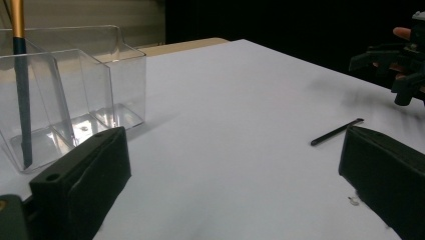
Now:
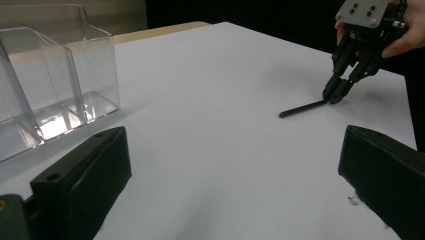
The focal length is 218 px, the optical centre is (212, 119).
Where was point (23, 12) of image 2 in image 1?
[70, 32]
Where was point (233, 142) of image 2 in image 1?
[250, 160]
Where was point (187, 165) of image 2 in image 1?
[207, 180]
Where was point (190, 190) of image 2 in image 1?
[210, 205]
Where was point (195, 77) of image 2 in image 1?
[215, 94]
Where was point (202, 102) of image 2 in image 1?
[221, 119]
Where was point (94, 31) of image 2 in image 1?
[129, 50]
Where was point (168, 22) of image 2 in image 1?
[186, 36]
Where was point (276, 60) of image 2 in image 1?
[292, 80]
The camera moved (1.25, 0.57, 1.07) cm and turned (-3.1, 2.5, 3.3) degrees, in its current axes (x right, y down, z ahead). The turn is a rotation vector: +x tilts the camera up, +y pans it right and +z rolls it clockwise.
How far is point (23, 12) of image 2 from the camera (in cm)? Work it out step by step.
Match in image 1: (70, 32)
Lens distortion: small
With the camera's turn undone = (70, 32) rotated by (3.1, -2.5, -3.3) degrees = (47, 24)
Disparity in x = 47 - 23 = 24 px
Pixels from centre = 47 - 212 = -165 px
Depth = (focal length * move right - pixels from centre * move ahead) / disparity = (218 * 1.25 - (-165) * 1.07) / 24 = (272.5 - (-176.55)) / 24 = 449.05 / 24 = 18.7 cm
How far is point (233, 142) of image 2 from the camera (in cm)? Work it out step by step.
Match in image 1: (250, 160)
Lens distortion: small
With the camera's turn undone = (250, 160) rotated by (3.1, -2.5, -3.3) degrees = (242, 146)
Disparity in x = 242 - 233 = 9 px, too small to triangulate
Depth ≈ 24.4 cm
